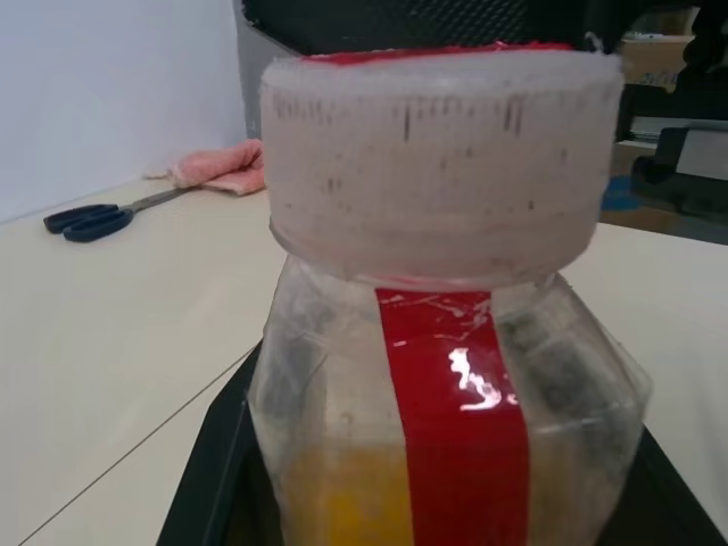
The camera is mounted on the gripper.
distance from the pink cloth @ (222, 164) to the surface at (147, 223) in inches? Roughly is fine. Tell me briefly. ~6 inches
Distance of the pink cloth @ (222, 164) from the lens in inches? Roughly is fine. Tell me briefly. Approximately 23 inches.
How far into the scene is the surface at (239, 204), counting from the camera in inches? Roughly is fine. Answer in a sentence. It's about 21 inches away.
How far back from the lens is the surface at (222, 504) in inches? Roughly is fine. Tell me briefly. Roughly 2 inches from the viewpoint.
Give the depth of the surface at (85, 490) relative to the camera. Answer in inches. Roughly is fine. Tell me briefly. Roughly 8 inches.
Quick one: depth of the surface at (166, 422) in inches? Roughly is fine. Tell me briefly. Maybe 10 inches.
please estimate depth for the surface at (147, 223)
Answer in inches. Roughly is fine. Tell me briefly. Maybe 19 inches.
